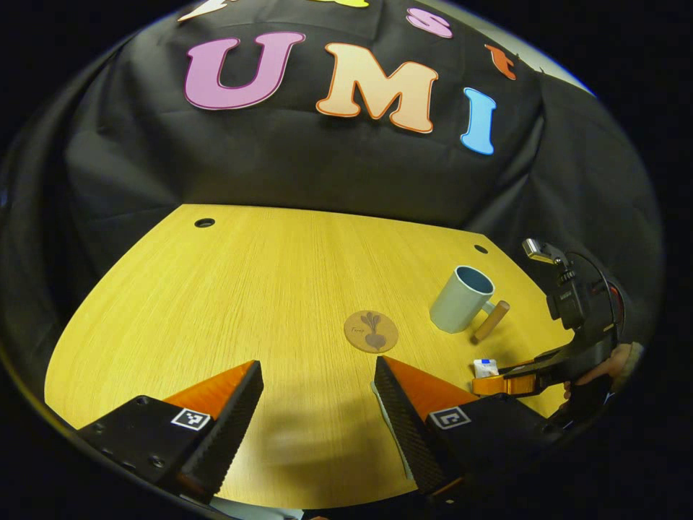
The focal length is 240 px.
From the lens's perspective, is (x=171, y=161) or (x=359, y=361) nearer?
(x=359, y=361)

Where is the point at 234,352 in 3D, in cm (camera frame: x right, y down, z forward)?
(-13.4, 12.8, 23.6)

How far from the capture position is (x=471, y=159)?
0.638m

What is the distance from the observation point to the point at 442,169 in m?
0.658

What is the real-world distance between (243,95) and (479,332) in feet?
2.488

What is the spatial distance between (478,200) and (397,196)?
1.134 feet

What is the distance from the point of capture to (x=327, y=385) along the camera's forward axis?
22.4 cm

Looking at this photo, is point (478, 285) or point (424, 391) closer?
point (424, 391)

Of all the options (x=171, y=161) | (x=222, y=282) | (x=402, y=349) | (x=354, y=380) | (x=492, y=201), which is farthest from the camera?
(x=492, y=201)

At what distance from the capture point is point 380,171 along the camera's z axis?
0.644 m

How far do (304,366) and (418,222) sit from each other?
2.218 ft

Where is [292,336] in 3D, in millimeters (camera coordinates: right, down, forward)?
(-69, 113, 281)

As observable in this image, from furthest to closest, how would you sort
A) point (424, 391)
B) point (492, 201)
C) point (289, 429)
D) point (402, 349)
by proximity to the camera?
point (492, 201)
point (402, 349)
point (289, 429)
point (424, 391)

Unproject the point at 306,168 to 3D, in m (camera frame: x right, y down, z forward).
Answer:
(-0.107, -0.294, 0.600)

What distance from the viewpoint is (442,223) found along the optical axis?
2.583 ft

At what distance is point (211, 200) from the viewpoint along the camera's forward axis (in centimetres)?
59.2

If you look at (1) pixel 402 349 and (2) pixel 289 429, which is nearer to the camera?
(2) pixel 289 429

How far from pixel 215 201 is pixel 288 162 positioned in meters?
0.264

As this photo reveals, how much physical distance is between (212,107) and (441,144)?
26.62 inches

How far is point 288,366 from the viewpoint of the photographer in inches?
9.36

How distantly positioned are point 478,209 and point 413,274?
550 mm

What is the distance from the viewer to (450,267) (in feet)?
1.726

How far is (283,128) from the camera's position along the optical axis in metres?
0.507
